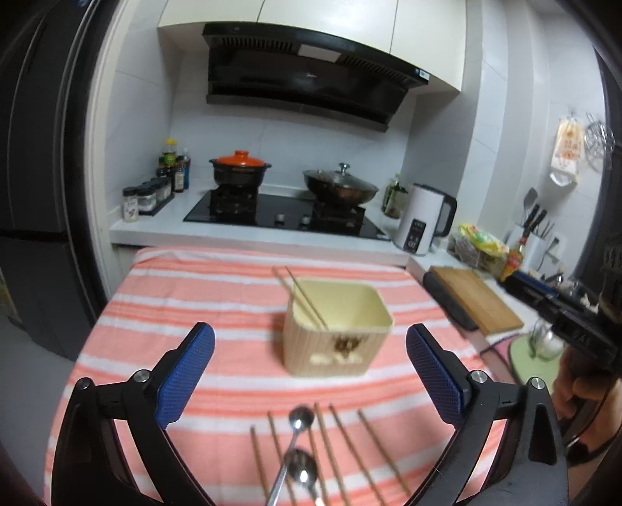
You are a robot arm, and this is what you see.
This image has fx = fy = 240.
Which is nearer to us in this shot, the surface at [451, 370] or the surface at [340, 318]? The surface at [451, 370]
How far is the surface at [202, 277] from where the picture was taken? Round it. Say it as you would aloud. Fifty-six centimetres
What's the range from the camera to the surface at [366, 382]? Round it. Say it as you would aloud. Thirty-eight centimetres
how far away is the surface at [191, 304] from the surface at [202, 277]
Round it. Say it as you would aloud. Ten centimetres
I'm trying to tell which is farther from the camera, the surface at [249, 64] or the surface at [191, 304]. The surface at [249, 64]
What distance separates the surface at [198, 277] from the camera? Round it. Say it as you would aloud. Fifty-five centimetres
